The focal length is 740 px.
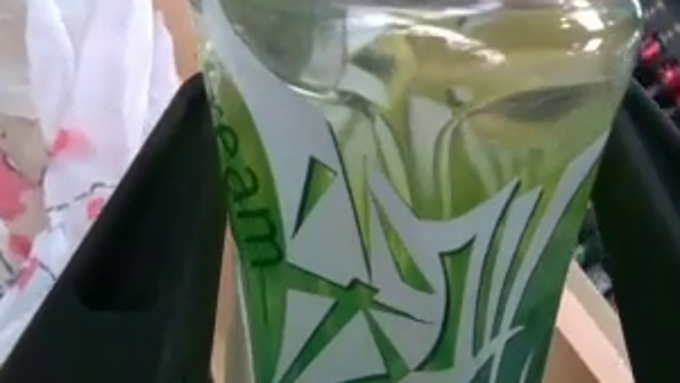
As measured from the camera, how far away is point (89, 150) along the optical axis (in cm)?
38.5

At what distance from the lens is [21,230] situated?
1.207 ft

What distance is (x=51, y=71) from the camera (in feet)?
1.304

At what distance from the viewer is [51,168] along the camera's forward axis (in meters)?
0.380

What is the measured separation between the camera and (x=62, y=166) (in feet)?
1.246

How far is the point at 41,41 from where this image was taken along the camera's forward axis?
0.395 metres

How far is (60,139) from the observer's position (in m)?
0.391

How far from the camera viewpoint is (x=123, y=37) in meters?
0.400
